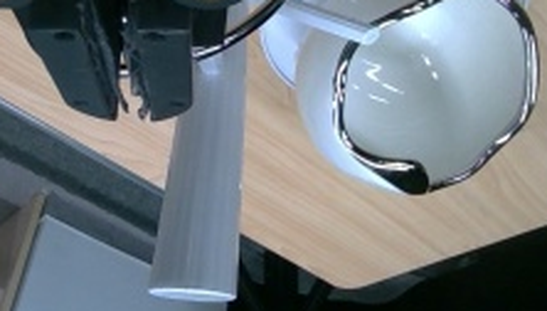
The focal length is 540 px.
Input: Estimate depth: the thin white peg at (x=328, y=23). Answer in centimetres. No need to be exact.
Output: 19cm.
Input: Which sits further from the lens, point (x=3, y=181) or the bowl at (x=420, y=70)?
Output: Point (x=3, y=181).
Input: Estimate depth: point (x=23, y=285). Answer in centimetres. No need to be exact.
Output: 141cm.
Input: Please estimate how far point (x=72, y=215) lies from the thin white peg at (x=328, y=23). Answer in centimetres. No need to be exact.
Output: 158cm.
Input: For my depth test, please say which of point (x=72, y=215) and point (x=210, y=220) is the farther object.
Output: Point (x=72, y=215).
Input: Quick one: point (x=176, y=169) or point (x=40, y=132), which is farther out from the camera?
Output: Point (x=40, y=132).
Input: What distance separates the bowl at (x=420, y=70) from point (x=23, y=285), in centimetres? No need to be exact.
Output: 137cm.
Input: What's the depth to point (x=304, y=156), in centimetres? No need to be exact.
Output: 50cm.
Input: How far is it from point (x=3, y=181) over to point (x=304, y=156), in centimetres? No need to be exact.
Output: 133cm.
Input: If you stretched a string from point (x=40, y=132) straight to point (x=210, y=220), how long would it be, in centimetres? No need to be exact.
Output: 140cm.
